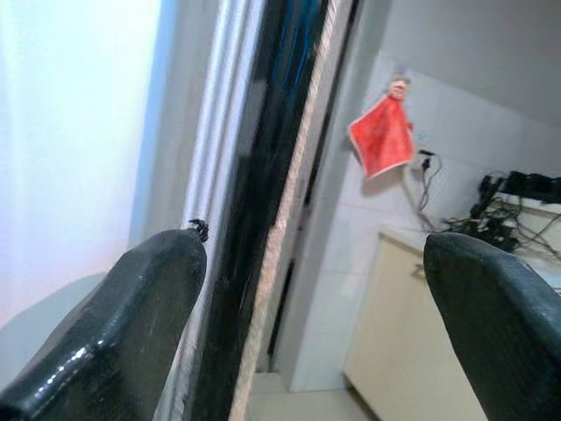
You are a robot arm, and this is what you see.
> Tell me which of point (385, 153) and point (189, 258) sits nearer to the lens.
point (189, 258)
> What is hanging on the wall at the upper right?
A cloth
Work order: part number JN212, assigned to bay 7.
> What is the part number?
JN212
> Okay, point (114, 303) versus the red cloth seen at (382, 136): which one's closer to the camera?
point (114, 303)
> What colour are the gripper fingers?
Black
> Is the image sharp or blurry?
Somewhat blurry
